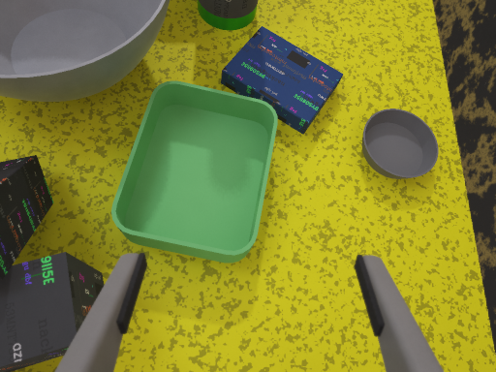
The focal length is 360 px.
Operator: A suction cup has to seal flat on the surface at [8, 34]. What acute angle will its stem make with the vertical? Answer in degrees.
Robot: 48
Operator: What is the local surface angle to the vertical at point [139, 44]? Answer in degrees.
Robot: 11
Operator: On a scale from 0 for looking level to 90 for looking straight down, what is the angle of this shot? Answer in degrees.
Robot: 67
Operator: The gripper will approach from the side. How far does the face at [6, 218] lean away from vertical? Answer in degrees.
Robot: 0
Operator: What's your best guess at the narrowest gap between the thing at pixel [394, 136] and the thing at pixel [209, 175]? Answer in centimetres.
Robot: 8
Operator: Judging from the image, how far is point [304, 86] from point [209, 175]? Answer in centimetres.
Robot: 12
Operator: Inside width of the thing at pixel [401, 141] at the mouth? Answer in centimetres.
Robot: 7
